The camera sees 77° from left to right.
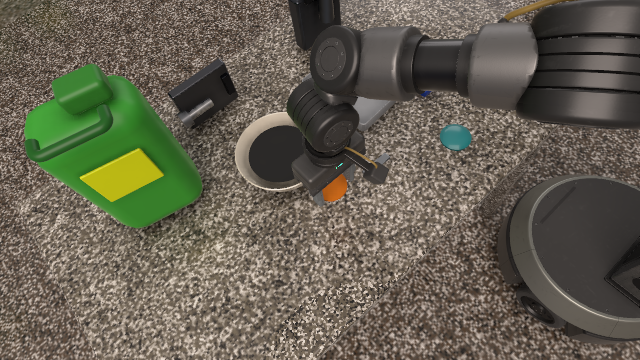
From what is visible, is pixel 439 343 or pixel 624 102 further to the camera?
pixel 439 343

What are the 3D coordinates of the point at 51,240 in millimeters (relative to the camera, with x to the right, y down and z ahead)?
(-571, 129, 858)

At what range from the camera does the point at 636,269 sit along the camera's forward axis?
1.105m

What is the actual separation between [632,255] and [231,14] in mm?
2168

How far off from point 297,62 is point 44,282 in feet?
4.788

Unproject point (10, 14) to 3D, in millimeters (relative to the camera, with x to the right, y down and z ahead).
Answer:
(-1934, -1034, 2519)

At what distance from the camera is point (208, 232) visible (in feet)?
2.725

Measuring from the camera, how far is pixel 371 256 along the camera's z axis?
0.774 m

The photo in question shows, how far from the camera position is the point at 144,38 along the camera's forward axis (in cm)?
229.6

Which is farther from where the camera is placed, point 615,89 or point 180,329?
point 180,329

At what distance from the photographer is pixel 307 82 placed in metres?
0.500

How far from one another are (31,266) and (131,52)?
1220mm

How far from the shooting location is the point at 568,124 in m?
0.329

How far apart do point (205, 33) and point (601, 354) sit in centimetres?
231.1

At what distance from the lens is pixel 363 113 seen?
926 millimetres

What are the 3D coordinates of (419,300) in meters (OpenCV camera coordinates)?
(0.369, 0.446, 1.494)

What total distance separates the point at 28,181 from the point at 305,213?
1.741 m

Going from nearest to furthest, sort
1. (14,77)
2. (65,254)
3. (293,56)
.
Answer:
(65,254)
(293,56)
(14,77)

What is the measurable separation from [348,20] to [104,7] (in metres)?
2.062

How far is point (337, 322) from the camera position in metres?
0.725

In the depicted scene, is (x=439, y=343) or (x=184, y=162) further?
(x=439, y=343)

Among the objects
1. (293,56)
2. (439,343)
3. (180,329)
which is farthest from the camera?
(439,343)

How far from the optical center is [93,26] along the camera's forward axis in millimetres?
2388
